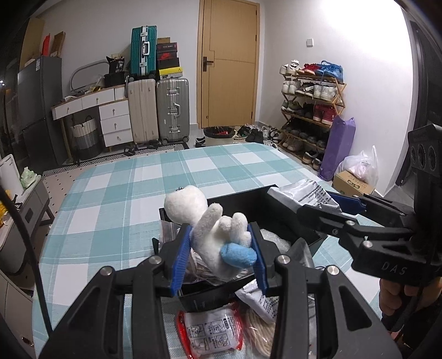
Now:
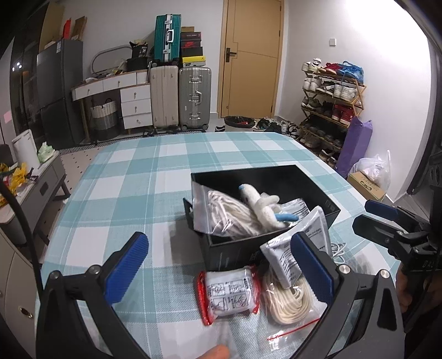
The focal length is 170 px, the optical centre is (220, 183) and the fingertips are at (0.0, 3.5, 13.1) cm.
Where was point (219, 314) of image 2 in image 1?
[202, 353]
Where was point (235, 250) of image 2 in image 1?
[210, 295]
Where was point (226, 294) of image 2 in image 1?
[206, 334]
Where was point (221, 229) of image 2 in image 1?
[191, 275]
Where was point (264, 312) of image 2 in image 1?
[250, 346]
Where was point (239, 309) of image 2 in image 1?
[221, 348]
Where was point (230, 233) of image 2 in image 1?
[202, 277]
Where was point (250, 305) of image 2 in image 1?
[233, 344]
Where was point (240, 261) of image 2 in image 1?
[219, 299]
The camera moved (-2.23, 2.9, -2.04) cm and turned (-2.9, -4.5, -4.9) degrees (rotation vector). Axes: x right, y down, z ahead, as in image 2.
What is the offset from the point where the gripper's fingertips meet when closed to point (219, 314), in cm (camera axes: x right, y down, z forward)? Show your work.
In image 1: (202, 353)
Lens distortion: too large to triangulate
Depth by eye ~ 13.2 cm
Right of the camera ~ 0.0 cm
Down from the camera ~ 12.9 cm
From the fingertips = (right, down, depth) - fingertips = (0.0, 12.9, 13.2) - (0.0, 3.5, 13.1) = (0.0, 9.4, 0.1) cm
Would the fingertips close on that exact spot? no
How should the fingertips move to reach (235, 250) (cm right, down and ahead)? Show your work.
In image 1: (210, 295)
Lens distortion: too large to triangulate
Depth by eye ~ 15.5 cm
Right of the camera ~ 1.5 cm
Down from the camera ~ 6.5 cm
From the fingertips = (right, down, depth) - fingertips = (1.5, 6.5, 15.5) - (0.0, 3.5, 13.1) = (1.5, 3.0, 2.4) cm
Would the fingertips close on that exact spot? no
